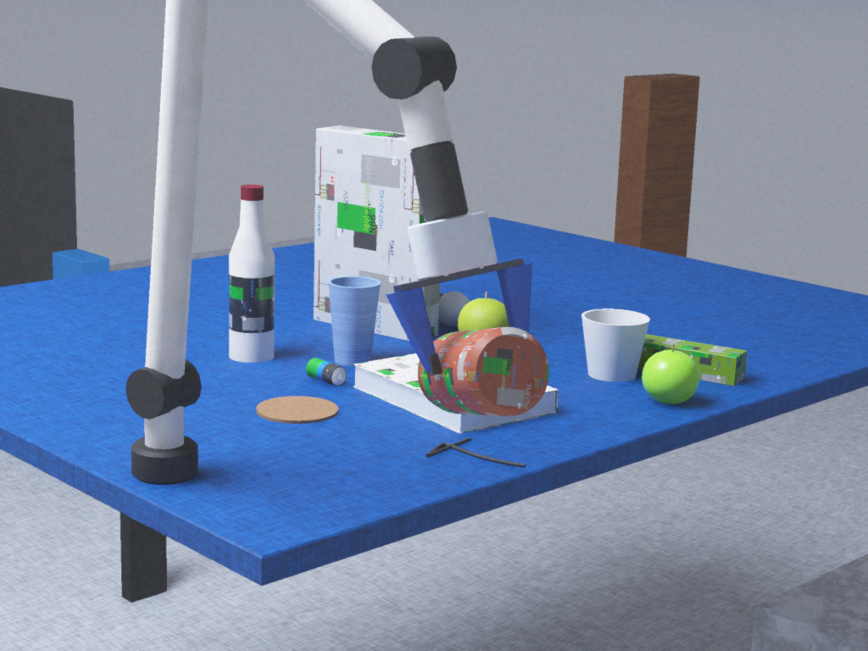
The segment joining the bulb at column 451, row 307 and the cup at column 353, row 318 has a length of 0.8 feet.
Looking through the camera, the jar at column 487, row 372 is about 4.1 feet away.
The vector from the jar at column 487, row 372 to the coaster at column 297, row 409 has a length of 1.9 feet.
